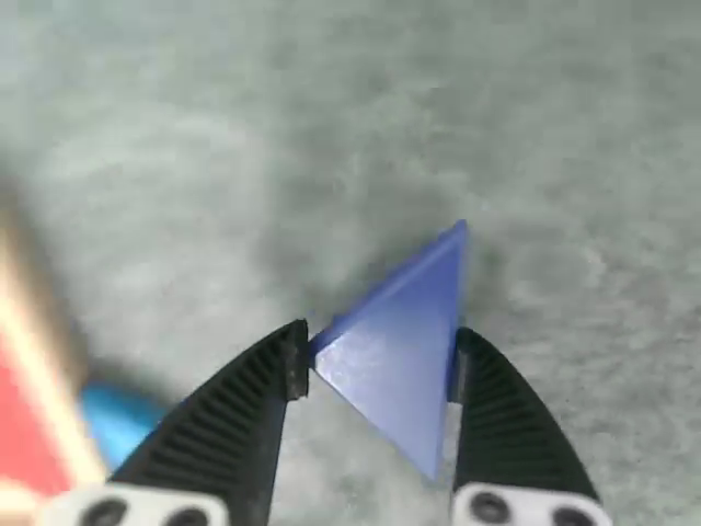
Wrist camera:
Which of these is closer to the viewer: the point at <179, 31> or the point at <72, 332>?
the point at <179, 31>
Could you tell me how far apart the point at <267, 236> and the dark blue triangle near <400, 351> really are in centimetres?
4.2 cm
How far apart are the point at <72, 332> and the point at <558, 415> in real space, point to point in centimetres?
13.3 cm
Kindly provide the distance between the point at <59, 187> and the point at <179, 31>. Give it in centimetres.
4.8 cm
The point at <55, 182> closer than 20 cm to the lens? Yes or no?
yes
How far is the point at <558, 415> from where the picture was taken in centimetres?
13.6 cm
